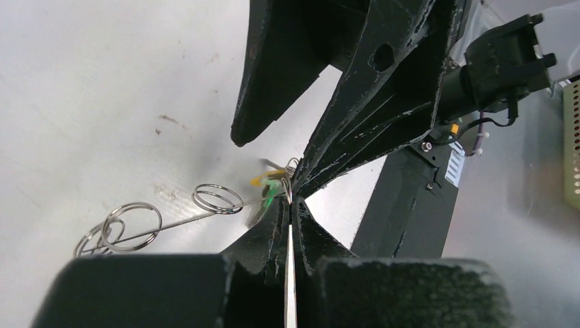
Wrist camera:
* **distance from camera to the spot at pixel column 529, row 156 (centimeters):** 49.8
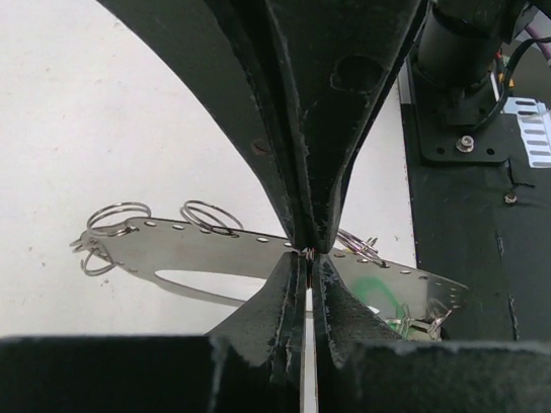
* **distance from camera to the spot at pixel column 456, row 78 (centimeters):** 33.8
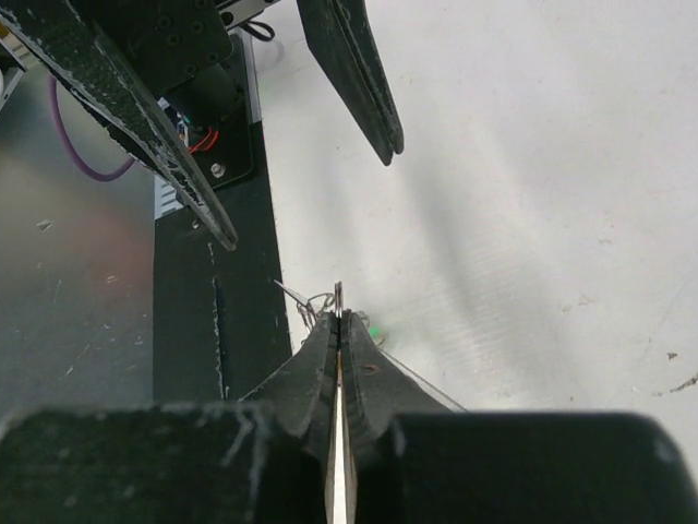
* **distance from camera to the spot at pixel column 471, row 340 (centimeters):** 30.8
